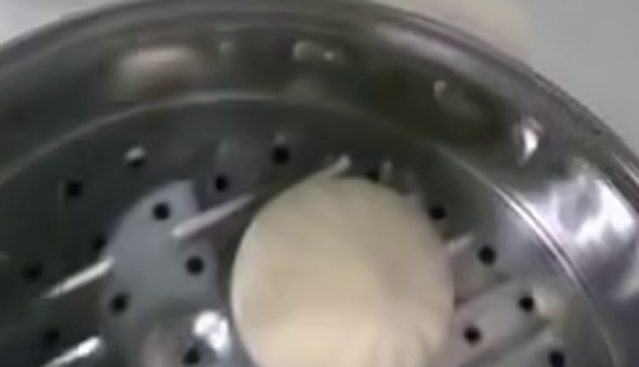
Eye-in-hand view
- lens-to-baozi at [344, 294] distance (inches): 10
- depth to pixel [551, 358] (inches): 12
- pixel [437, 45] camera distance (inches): 10
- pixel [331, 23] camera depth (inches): 10
